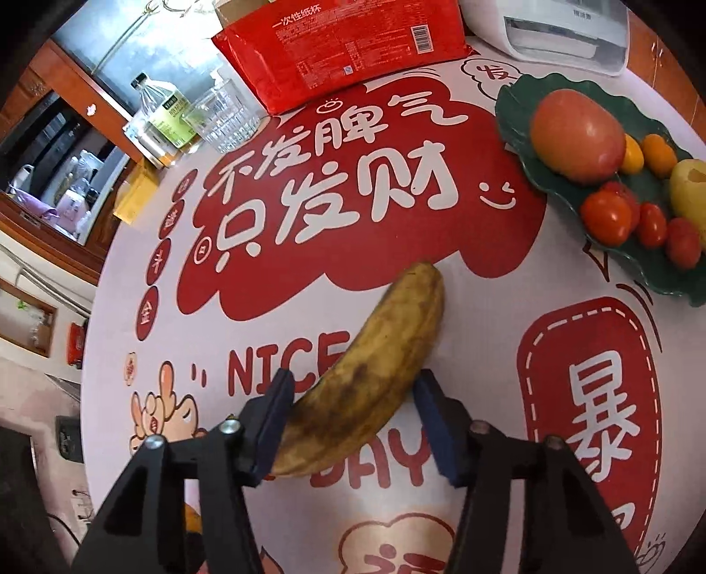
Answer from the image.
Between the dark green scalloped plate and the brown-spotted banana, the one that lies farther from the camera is the dark green scalloped plate.
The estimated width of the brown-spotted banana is 3.3cm.
